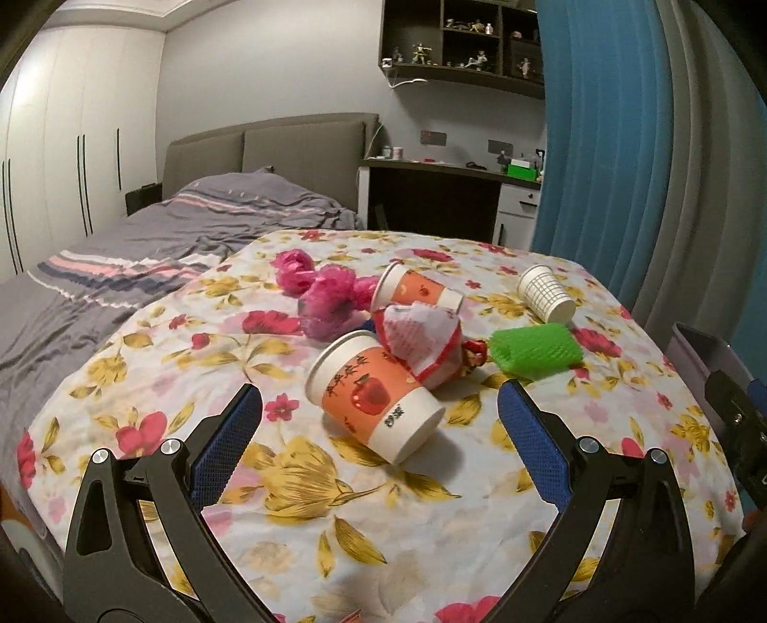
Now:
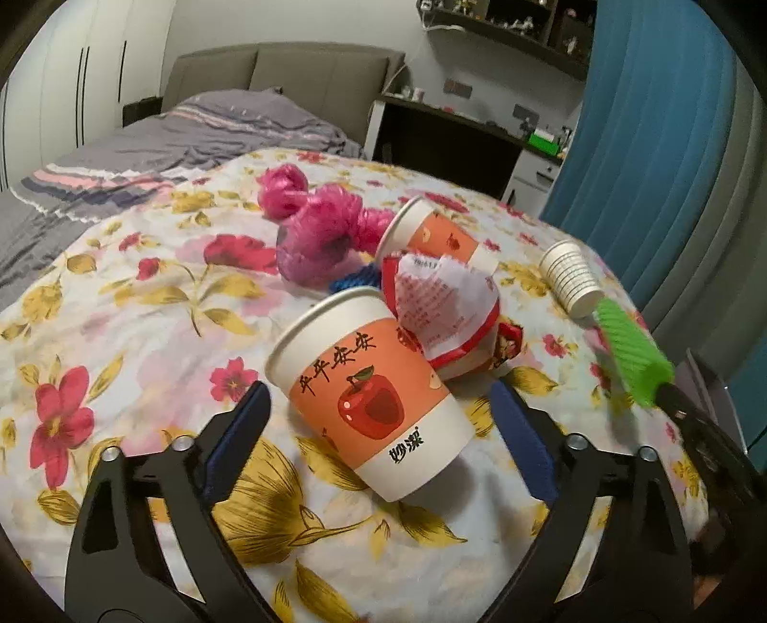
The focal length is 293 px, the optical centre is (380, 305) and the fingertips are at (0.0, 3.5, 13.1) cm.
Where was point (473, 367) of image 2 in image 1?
[449, 375]
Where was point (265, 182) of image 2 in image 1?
[279, 265]
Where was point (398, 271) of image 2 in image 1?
[384, 318]
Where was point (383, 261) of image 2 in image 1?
[374, 314]
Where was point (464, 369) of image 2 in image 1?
[442, 378]
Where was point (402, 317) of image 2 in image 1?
[393, 349]
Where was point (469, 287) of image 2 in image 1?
[433, 319]
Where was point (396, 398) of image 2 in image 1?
[384, 389]
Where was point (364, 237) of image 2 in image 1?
[360, 299]
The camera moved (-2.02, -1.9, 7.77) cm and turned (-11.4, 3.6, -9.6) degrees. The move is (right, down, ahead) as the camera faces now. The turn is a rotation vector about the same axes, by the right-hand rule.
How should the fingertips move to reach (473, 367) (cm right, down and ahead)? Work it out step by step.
In image 1: (449, 375)
Lens distortion: small
Without the rotation = (449, 375) rotated by (11.4, -3.6, 9.6) degrees = (421, 324)
Shift in x = 421 - 473 = -52 px
Pixels from centre = 421 - 380 = 41 px
Depth = (focal length * move right - pixels from centre * move ahead) / shift = (293 * (-2.02) - 41 * 7.77) / (-52) = (-591.86 - 318.57) / (-52) = -910.43 / (-52) = 17.5 cm
Right of the camera ≈ 5.9 cm
Down from the camera ≈ 3.9 cm
Offset = (right, down, depth) - fingertips = (5.9, 3.9, 17.5) - (0.0, 3.5, 13.1) = (5.9, 0.4, 4.4) cm
Between the fingers? no
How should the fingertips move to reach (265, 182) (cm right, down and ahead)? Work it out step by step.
In image 1: (279, 265)
Lens distortion: too large to triangulate
Depth ≈ 28.3 cm
Right of the camera ≈ -12.6 cm
Down from the camera ≈ -13.6 cm
Offset = (right, down, depth) - fingertips = (-12.6, -13.6, 28.3) - (0.0, 3.5, 13.1) = (-12.6, -17.1, 15.2) cm
Between the fingers? no
